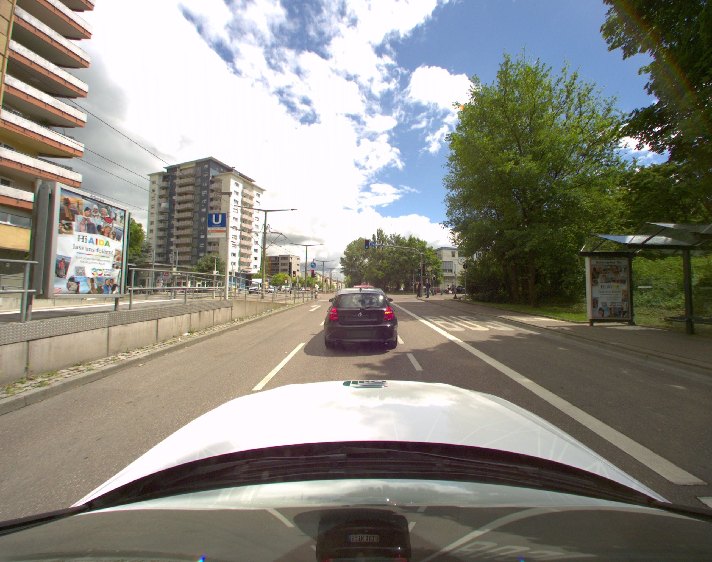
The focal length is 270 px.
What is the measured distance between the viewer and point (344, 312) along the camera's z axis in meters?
5.84

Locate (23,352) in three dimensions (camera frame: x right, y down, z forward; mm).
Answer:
(-4861, 1038, 3837)

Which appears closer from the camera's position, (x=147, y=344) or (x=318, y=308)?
(x=147, y=344)

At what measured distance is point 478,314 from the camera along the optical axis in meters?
12.6

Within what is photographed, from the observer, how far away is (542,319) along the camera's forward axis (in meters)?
9.83

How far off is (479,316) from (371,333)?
816 cm

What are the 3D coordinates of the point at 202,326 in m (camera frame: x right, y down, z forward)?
(-4.82, 1.41, 8.11)

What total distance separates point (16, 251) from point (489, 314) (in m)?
35.0

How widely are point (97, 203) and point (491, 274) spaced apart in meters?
21.9

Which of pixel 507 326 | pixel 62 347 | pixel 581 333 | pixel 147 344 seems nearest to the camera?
pixel 62 347

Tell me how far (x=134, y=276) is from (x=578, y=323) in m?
12.7

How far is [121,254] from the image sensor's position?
17.8 feet

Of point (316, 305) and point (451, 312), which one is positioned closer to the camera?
point (451, 312)

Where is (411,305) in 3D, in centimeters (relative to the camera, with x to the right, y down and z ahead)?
(354, 179, 1872)

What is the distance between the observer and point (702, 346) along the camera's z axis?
5483 mm

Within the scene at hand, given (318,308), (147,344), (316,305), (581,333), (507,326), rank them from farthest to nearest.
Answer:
(316,305) → (318,308) → (507,326) → (581,333) → (147,344)

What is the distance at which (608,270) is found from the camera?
8.73 meters

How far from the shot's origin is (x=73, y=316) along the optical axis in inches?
181

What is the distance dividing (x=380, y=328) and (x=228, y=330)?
5584mm

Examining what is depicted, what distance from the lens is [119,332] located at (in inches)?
211

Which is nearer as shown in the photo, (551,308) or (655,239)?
(655,239)

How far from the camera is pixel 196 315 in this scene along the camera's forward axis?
7848 mm

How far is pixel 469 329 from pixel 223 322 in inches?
332
